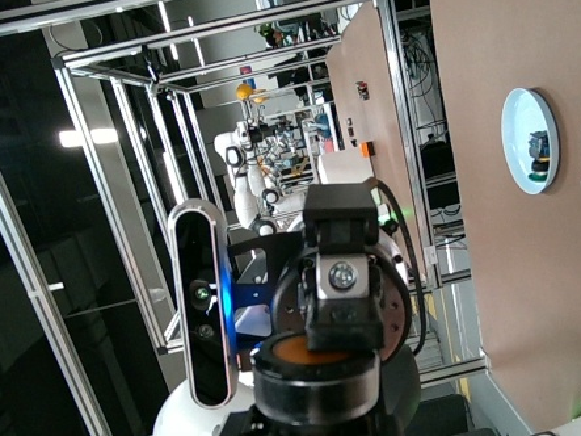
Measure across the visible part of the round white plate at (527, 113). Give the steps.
Physical span ≈ 18.1 cm
Edge pixels: (524, 90), (536, 193)
Span in pixels = sqrt((536 - 524)^2 + (193 - 90)^2) = 104 px
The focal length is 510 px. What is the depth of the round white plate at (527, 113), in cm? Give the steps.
Distance = focal length * physical span / span in pixels = 510 * 18.1 / 104 = 88.8 cm
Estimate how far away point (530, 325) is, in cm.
111.4
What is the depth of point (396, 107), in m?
1.997
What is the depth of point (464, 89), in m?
1.176
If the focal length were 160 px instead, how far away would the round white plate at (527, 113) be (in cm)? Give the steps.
Distance = focal length * physical span / span in pixels = 160 * 18.1 / 104 = 27.8 cm
